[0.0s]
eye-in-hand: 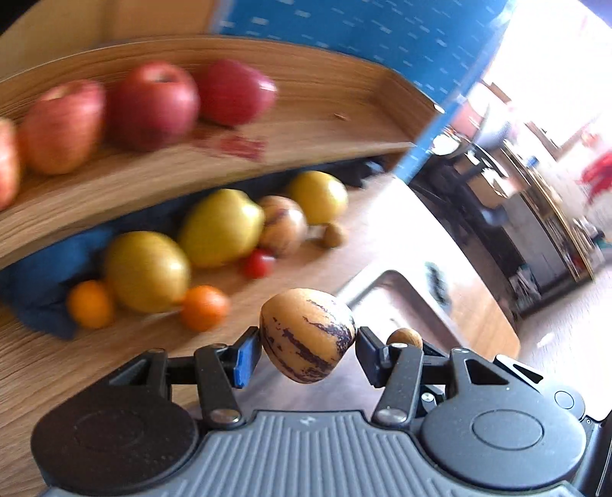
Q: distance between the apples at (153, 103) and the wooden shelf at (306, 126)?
165 mm

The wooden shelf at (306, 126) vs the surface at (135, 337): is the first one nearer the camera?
no

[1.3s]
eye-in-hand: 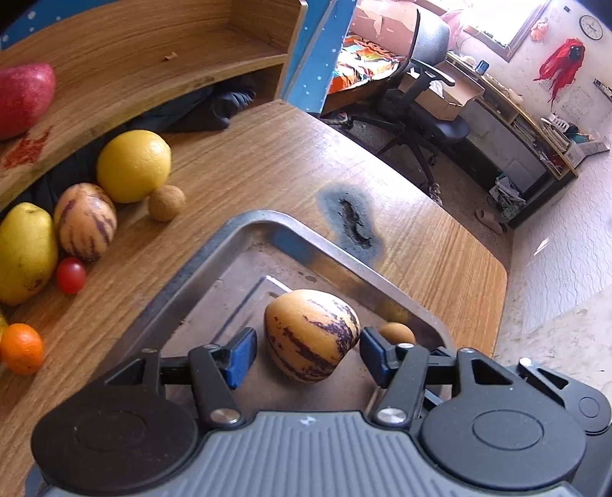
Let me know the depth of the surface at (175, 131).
234 mm

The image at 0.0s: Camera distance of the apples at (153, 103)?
139 mm

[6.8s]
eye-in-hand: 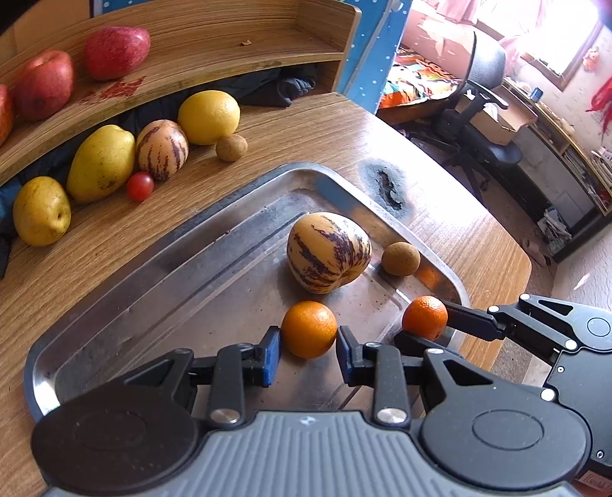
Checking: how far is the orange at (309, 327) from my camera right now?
141 mm

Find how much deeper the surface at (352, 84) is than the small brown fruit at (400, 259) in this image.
252 mm

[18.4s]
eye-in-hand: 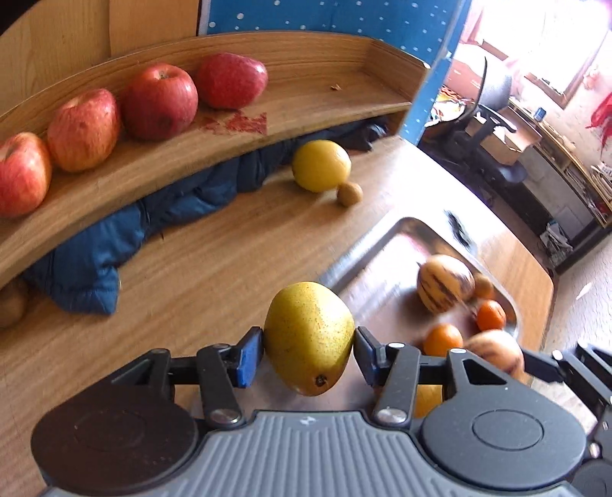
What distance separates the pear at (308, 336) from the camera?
123 mm

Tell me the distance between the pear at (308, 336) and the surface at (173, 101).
191 mm

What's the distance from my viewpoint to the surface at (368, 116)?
315 mm

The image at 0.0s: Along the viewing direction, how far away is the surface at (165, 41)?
147 mm

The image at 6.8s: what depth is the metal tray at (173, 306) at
167 mm

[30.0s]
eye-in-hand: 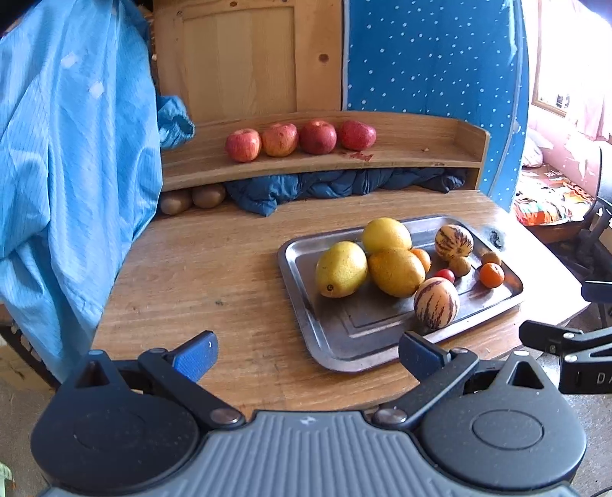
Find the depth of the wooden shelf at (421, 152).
505 mm

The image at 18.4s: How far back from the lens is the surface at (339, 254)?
260 mm

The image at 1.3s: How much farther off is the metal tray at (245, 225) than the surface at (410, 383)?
119 mm

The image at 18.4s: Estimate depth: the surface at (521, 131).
1182 mm

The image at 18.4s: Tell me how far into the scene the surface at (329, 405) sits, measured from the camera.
186 mm

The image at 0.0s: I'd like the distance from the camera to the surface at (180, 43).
158 mm

